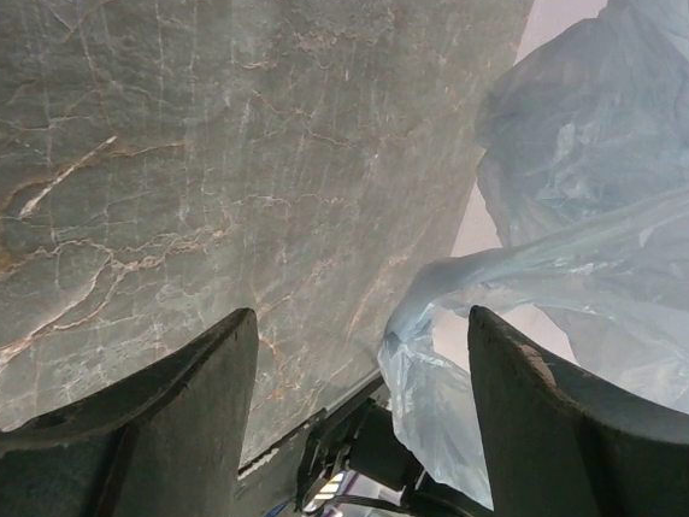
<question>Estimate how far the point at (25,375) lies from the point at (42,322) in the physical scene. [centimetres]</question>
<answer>1.6</answer>
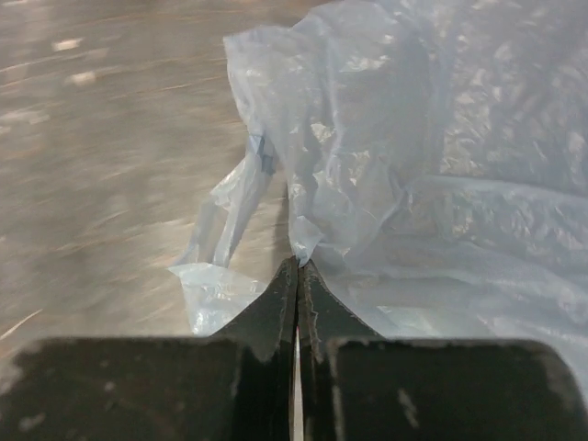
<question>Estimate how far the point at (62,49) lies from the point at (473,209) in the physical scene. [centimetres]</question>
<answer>27.0</answer>
